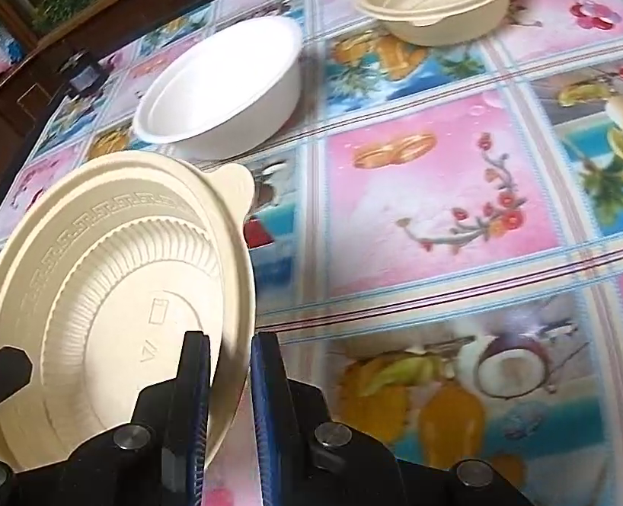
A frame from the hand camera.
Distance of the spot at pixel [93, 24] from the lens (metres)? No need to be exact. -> The depth of the spot at pixel [93, 24] is 1.25 metres.
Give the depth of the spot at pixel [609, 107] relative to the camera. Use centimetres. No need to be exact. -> From where the picture was taken, the spot at pixel [609, 107] is about 24 centimetres away.
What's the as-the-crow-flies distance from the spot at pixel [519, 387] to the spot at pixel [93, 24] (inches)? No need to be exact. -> From the spot at pixel [519, 387] to the spot at pixel [93, 24] it is 61 inches.
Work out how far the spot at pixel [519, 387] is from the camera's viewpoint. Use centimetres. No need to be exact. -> The spot at pixel [519, 387] appears at a camera distance of 18 centimetres.
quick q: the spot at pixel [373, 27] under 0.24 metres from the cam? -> No.
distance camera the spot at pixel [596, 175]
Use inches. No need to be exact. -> The camera sees the spot at pixel [596, 175] at a depth of 9 inches.
